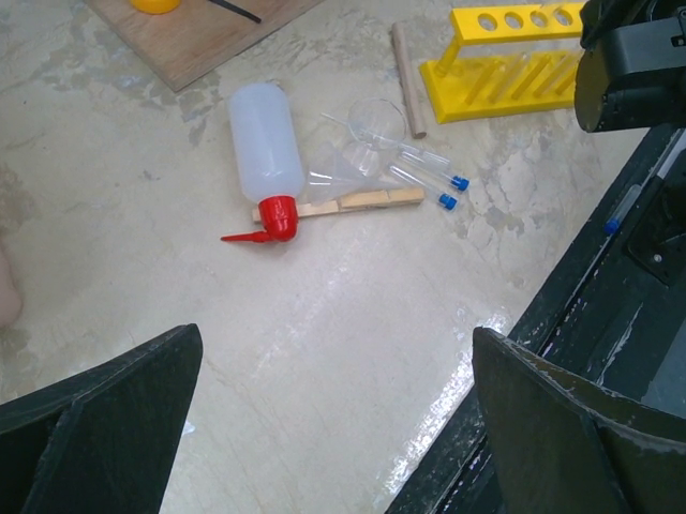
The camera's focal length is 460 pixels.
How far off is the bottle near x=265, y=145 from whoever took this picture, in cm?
42.2
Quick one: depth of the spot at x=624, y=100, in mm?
297
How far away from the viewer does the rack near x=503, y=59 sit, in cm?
54.2
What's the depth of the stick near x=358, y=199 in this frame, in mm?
465
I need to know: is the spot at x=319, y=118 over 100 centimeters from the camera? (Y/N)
N.
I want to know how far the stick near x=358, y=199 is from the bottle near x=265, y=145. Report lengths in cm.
10.6
